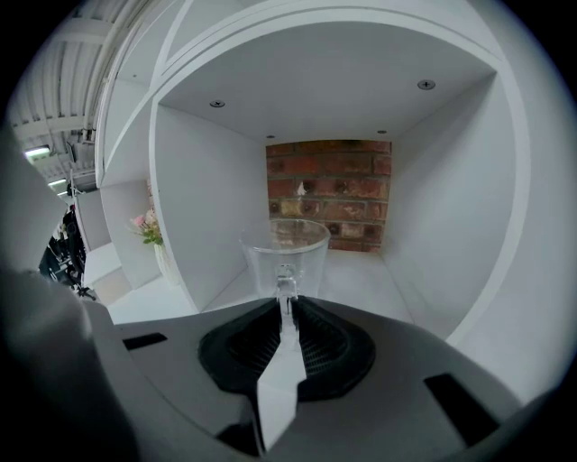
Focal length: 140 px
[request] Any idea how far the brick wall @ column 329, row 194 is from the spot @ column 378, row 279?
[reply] 232 mm.
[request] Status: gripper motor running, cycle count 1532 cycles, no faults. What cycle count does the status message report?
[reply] 1532 cycles
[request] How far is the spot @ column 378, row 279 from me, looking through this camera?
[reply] 194 mm.
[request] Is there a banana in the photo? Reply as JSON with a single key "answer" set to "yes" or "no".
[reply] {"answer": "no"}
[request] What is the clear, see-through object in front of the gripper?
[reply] It is a clear cup or glass.
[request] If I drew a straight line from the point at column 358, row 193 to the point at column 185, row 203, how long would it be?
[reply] 351 mm.
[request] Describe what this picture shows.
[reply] A gripper reaches toward a clear cup in a white shelf compartment backed by red brick, with a vase of flowers off to the left.
